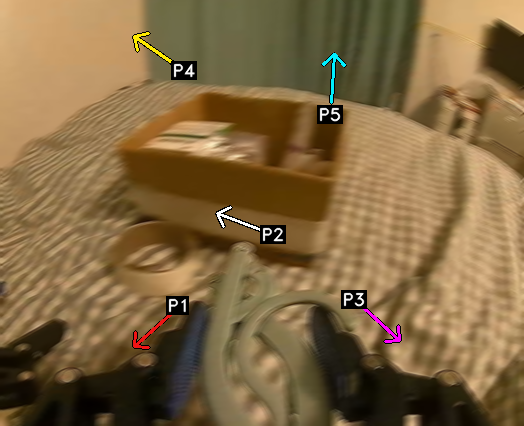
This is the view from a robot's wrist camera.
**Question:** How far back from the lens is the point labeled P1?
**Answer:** 17.5cm

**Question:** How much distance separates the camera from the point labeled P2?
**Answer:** 24.9cm

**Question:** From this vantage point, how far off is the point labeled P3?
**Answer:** 18.9cm

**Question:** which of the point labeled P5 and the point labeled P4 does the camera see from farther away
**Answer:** the point labeled P5

